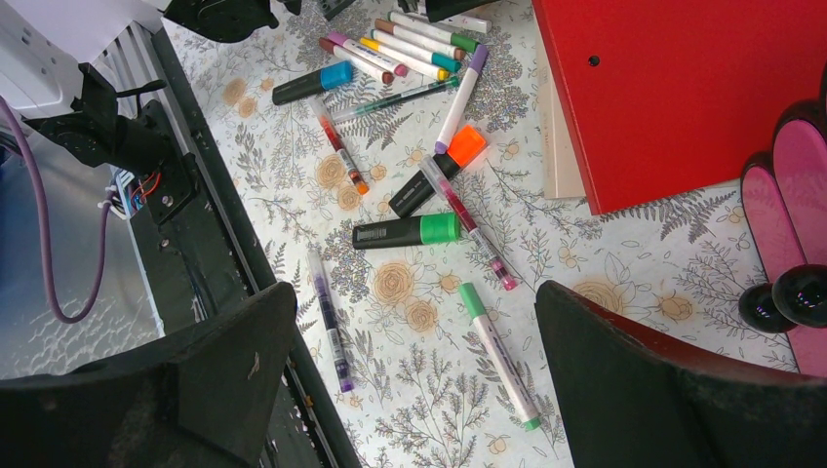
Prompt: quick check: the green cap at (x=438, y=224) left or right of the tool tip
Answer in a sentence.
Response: To reach the green cap at (x=438, y=224), the hand has to go right.

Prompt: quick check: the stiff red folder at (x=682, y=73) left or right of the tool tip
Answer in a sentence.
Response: To reach the stiff red folder at (x=682, y=73), the hand has to go right.

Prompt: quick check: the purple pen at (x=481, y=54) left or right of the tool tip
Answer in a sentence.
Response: To reach the purple pen at (x=481, y=54), the hand has to go right.

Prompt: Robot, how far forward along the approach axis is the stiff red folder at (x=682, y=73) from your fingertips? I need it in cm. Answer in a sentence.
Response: Moving straight along its axis, the tool tip reaches the level of the stiff red folder at (x=682, y=73) after 20.4 cm.

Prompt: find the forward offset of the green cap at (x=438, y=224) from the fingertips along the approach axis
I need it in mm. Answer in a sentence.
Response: The forward distance from the fingertips along the gripper's pointing direction to the green cap at (x=438, y=224) is 166 mm.

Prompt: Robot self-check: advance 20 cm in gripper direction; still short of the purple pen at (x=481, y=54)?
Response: yes

